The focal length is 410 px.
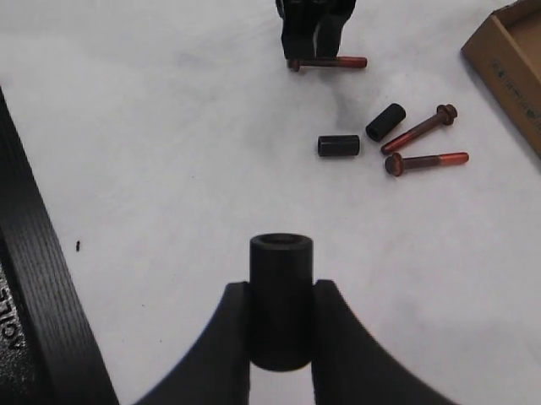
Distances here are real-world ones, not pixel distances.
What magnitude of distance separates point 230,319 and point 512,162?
0.36 metres

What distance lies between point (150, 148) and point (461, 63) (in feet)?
0.99

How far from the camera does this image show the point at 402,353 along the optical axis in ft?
1.07

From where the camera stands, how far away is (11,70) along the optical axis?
376 millimetres

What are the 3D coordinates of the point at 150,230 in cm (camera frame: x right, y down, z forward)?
(-10.4, 3.9, 34.4)

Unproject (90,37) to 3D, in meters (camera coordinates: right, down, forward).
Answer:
(-0.171, -0.136, 0.388)

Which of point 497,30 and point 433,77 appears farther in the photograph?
point 433,77

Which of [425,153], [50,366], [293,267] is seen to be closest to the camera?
[293,267]

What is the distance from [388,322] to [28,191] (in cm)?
31.6

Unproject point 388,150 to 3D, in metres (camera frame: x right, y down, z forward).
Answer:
(0.101, -0.029, 0.364)

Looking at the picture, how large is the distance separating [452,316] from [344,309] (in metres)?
0.28

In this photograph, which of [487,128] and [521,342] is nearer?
[521,342]

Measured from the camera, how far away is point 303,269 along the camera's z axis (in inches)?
4.20

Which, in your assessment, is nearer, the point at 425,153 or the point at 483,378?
the point at 483,378

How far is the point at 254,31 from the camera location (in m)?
0.40

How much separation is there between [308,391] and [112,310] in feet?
0.54

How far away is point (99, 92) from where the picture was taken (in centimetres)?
37.4

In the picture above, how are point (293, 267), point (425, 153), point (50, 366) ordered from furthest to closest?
point (425, 153) → point (50, 366) → point (293, 267)

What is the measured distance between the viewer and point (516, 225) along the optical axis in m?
0.36

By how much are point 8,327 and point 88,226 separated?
94 mm

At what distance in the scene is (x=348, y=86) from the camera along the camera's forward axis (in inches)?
15.17

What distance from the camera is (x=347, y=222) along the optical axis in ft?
1.16

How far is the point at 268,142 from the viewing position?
0.37 meters
